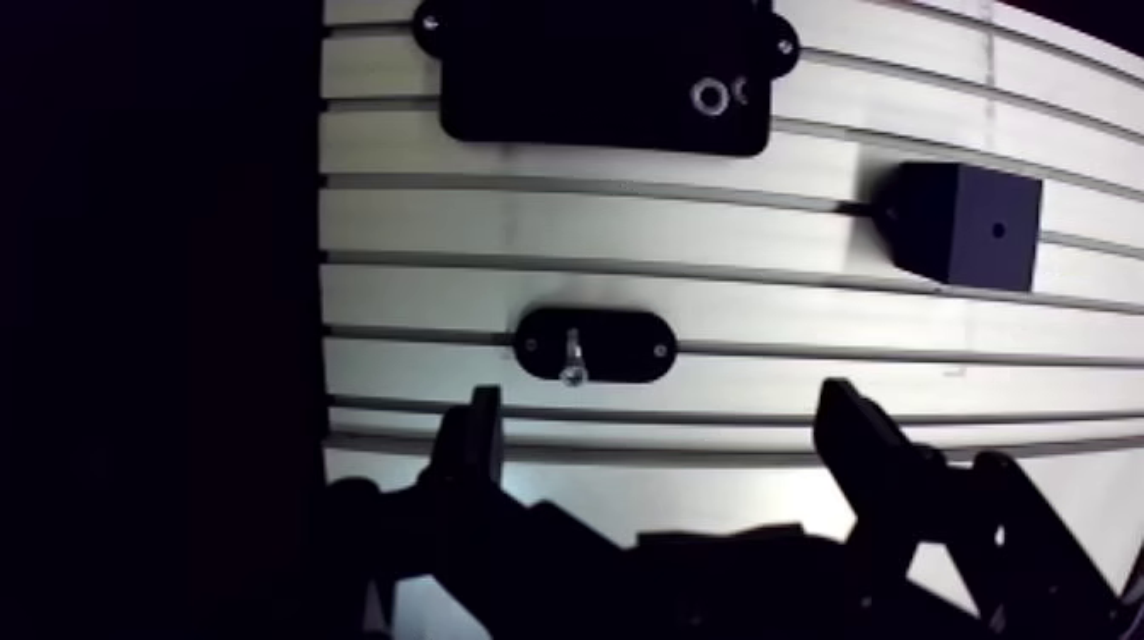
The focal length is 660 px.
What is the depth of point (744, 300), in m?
0.41
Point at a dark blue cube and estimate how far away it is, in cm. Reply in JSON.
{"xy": [966, 222], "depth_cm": 32.9}
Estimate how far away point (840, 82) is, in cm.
37.9
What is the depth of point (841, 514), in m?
0.44
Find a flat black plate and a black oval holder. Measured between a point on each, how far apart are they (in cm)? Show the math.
Flat black plate: at (596, 70), depth ~ 37.5 cm
Black oval holder: at (598, 346), depth ~ 40.7 cm
Gap across the image ~ 16.8 cm
Depth gap = 40.7 - 37.5 = 3.2 cm
Total distance = sqrt(gap across the image**2 + depth gap**2) = sqrt(16.8**2 + 3.2**2) = 17.1 cm
